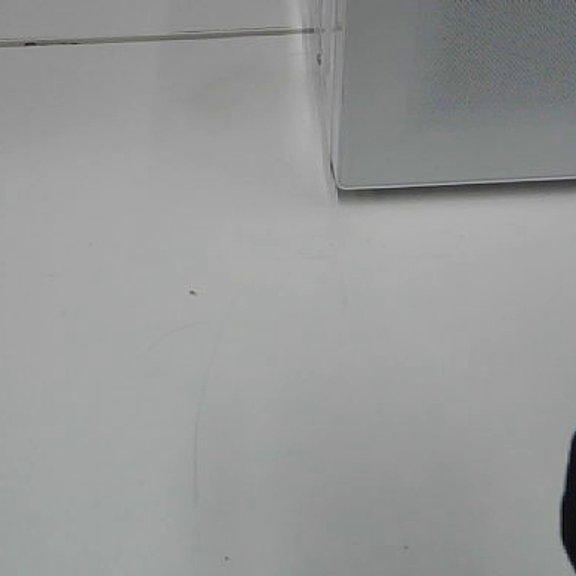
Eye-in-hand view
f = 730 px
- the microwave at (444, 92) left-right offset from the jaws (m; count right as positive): 0.117
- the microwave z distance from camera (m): 0.480
